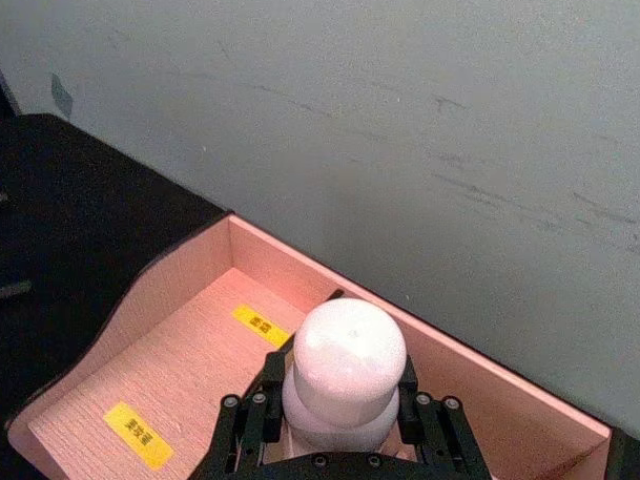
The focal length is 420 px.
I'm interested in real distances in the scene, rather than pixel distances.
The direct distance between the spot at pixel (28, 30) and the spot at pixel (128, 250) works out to 40.9 centimeters.
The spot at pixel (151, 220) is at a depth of 51.7 centimeters.
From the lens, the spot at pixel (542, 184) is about 28.5 centimeters away.
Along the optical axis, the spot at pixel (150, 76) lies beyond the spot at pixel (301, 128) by 9.7 centimeters.
